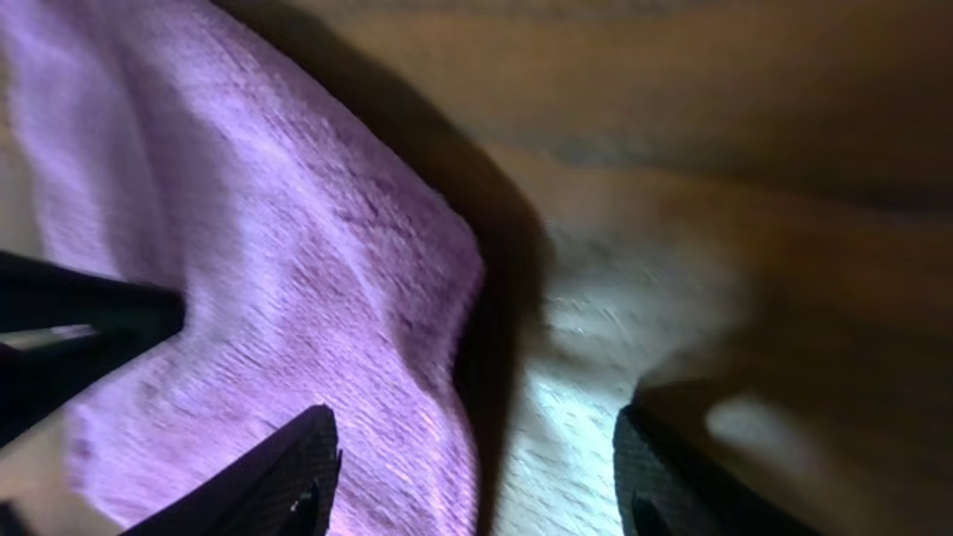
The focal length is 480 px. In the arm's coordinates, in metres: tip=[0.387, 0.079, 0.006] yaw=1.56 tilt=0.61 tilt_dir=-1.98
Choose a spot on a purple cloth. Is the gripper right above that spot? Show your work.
Purple cloth: pixel (227, 194)
Where the gripper would land: (519, 402)
Gap right in the picture ≈ -0.103 m
Gap up in the picture ≈ 0.044 m
Picture right, in the arm's axes = (cos(yaw), sin(yaw)) = (cos(1.56), sin(1.56)) = (0.011, 1.000)
Picture up, in the arm's axes = (-sin(yaw), cos(yaw)) = (-1.000, 0.011)
Move = gap right × picture right + gap up × picture up = -0.103 × (0.011, 1.000) + 0.044 × (-1.000, 0.011) = (-0.045, -0.103) m
Goal = tip + move = (0.387, 0.079) + (-0.045, -0.103) = (0.342, -0.024) m
Length of the move = √((-0.045)² + (-0.103)²) = 0.112 m
Lined up (within 0.02 m)? 0.112 ≥ 0.02, so no
